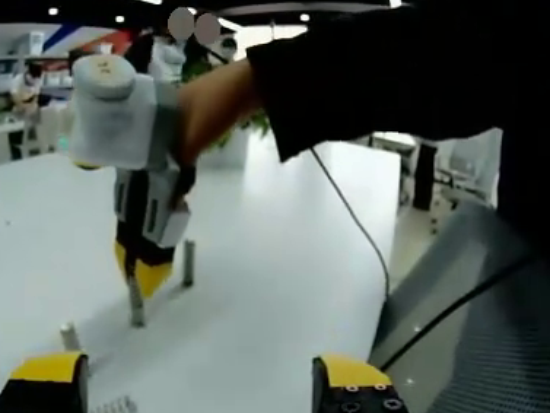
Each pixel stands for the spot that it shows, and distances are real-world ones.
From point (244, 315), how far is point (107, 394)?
0.165 meters

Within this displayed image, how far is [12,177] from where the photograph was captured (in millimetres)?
682

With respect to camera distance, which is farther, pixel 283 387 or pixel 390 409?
pixel 283 387

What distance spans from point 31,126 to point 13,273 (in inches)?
110.03

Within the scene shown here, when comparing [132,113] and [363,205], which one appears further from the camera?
[363,205]

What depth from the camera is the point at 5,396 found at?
0.164ft

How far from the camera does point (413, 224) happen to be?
333.9cm

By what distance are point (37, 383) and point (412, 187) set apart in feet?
14.737

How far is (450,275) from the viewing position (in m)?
0.293

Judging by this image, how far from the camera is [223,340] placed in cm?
27.3

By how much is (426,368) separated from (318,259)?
10.19 inches

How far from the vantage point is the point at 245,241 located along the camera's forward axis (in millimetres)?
481

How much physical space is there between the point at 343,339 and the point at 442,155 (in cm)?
454.1

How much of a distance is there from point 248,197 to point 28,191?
0.544 m

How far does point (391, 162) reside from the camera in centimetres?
143.6

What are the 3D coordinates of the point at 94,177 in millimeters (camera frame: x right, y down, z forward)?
(-489, -84, 738)

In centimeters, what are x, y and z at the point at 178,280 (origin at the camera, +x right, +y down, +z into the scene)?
(-11.5, 9.1, 35.6)

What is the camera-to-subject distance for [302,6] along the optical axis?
14.700ft

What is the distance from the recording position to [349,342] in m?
0.292

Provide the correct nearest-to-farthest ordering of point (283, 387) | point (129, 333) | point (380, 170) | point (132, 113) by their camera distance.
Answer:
1. point (132, 113)
2. point (283, 387)
3. point (129, 333)
4. point (380, 170)

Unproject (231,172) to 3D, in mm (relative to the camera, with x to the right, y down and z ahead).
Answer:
(-127, -99, 898)

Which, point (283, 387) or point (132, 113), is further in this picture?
point (283, 387)

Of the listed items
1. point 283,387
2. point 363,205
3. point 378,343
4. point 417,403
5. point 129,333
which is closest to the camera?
point 417,403
